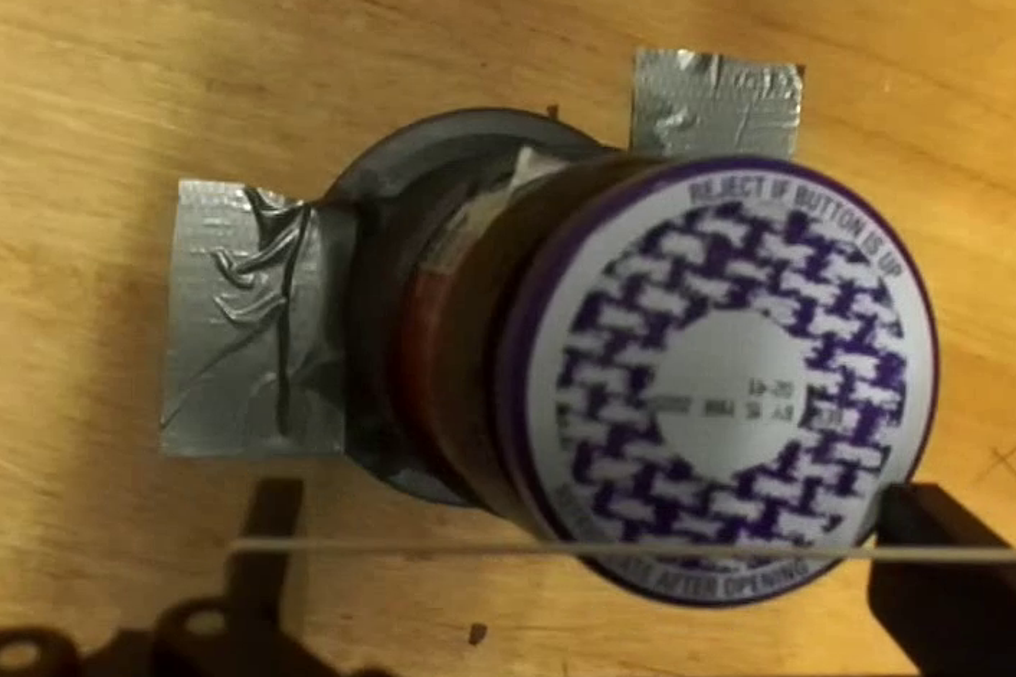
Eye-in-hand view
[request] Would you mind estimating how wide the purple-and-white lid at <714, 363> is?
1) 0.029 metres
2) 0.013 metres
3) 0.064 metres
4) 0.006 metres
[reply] 3
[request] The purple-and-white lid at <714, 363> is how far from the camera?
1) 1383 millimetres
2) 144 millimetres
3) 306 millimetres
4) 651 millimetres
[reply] 2
